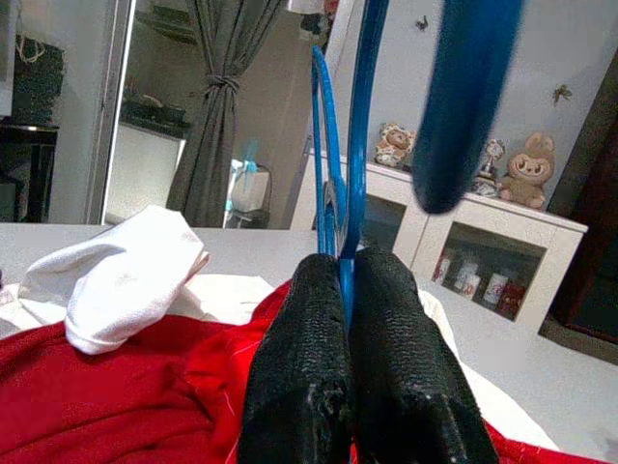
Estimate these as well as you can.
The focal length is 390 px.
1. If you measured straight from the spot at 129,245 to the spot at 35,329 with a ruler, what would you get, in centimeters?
Approximately 9.5 centimeters.
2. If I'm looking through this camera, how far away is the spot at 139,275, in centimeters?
27.5 centimeters, roughly.
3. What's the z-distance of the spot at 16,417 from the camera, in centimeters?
Estimated at 22.7 centimeters.
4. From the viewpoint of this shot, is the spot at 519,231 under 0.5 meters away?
no
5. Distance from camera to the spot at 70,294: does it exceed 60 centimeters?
no
